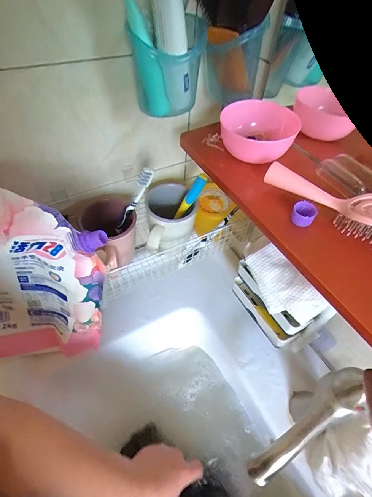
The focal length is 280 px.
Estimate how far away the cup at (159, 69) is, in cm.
33.4
